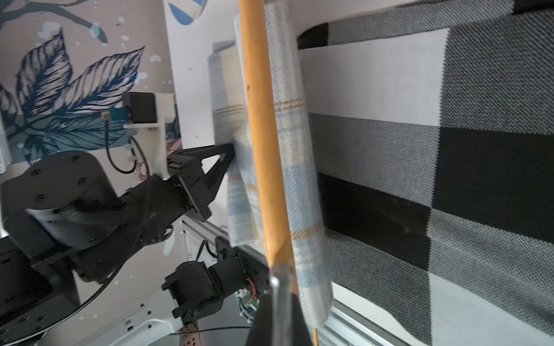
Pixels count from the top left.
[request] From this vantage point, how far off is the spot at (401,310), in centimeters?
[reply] 30.8
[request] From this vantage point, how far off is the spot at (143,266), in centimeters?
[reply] 75.9
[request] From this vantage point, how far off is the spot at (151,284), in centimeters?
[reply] 78.2
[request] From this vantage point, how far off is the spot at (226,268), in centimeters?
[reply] 54.6
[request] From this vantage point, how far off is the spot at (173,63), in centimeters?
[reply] 63.4
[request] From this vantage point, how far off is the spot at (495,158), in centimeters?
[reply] 21.2
